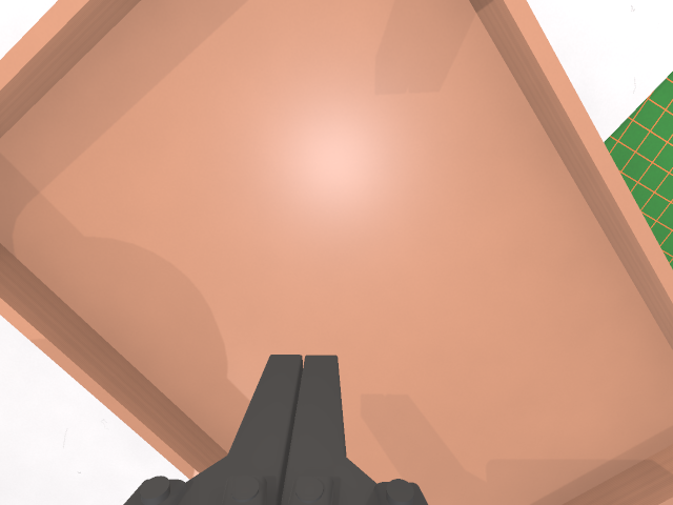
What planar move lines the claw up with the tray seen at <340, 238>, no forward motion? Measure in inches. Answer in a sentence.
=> The horizontal and vertical correction to target the tray is 0.4 in right and 1.1 in up.
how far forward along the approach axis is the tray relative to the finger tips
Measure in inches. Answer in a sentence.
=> The forward offset of the tray from the gripper's fingertips along the gripper's pointing direction is 1.8 in.
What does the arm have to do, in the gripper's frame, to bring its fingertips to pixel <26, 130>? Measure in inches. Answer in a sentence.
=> In the tool frame, pixel <26, 130> is offset from the fingertips by 3.8 in left, 2.6 in up and 1.6 in forward.
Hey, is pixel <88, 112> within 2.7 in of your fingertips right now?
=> No
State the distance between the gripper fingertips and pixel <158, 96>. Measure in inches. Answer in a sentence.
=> Pixel <158, 96> is located 4.1 in from the end effector's fingertips.
